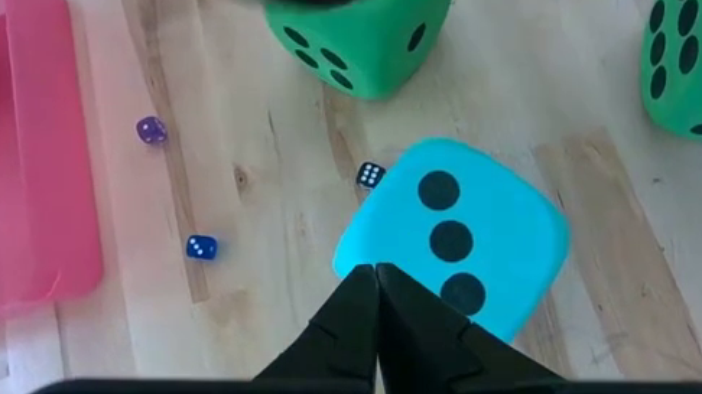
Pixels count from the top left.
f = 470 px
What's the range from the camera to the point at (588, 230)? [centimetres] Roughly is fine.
Roughly 26 centimetres from the viewpoint.
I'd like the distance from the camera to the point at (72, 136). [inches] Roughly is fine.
12 inches or so.
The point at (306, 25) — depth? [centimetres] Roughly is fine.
About 22 centimetres.
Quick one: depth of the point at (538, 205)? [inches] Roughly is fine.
7 inches.
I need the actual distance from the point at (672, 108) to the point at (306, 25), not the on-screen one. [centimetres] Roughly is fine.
Just about 18 centimetres.
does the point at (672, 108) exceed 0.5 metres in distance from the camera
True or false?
False
